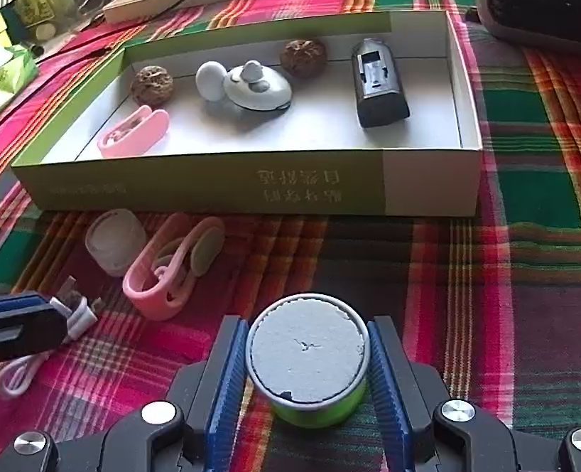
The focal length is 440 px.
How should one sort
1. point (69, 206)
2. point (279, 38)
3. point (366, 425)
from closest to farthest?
1. point (366, 425)
2. point (69, 206)
3. point (279, 38)

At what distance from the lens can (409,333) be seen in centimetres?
14.5

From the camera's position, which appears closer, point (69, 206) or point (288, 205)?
point (288, 205)

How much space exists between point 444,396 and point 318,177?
10.5 centimetres

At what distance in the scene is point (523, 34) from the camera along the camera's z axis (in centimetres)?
24.7

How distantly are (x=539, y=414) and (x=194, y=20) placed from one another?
1.472 feet

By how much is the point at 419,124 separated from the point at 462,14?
0.180 meters

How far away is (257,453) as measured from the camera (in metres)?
0.127

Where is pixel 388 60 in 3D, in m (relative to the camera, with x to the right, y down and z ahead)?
(0.055, -0.097, 0.226)

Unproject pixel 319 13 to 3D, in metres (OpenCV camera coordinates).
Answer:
(0.025, -0.201, 0.361)

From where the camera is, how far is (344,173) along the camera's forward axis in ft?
0.544

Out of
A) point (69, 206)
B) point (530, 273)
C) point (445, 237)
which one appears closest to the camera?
point (530, 273)

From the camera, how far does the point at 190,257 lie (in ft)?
0.565

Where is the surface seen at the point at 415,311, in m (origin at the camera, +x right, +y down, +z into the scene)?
(0.044, 0.027, 0.150)

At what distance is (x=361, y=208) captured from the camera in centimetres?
18.0

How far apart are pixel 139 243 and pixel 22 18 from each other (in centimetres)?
65.4

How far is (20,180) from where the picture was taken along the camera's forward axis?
217 mm

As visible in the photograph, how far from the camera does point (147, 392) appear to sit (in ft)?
0.489

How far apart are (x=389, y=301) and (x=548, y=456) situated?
9.3 centimetres

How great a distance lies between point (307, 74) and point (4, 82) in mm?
348

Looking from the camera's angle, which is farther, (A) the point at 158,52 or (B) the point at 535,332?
(A) the point at 158,52

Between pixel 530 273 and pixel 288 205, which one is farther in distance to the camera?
pixel 288 205

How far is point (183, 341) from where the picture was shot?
0.161 m
